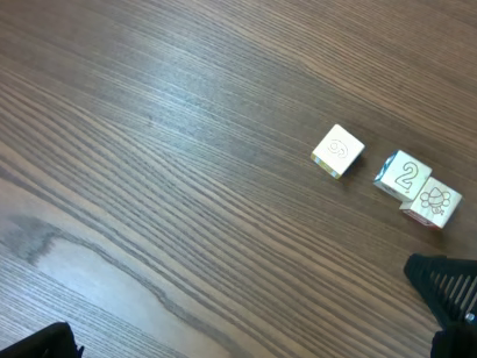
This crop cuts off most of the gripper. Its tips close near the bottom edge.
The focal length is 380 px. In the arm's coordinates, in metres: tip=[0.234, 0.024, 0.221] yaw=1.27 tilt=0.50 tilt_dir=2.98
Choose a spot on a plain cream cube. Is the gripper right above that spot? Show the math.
Plain cream cube: at (429, 209)
Spot straight below the gripper: (281, 260)
Error right in the picture ≈ 0.114 m
Error up in the picture ≈ 0.043 m
Picture right, in the arm's axes = (cos(yaw), sin(yaw)) = (cos(1.27), sin(1.27)) = (0.296, 0.955)
Picture up, in the arm's axes = (-sin(yaw), cos(yaw)) = (-0.955, 0.296)
Move = error right * picture right + error up * picture up = 0.114 * (0.296, 0.955) + 0.043 * (-0.955, 0.296) = (-0.007, 0.122) m
New position = tip + move = (0.234, 0.024) + (-0.007, 0.122) = (0.227, 0.146) m
Distance to move = sqrt((-0.007)^2 + 0.122^2) = 0.122 m
Lined up (within 0.02 m)? 0.122 >= 0.02, so no
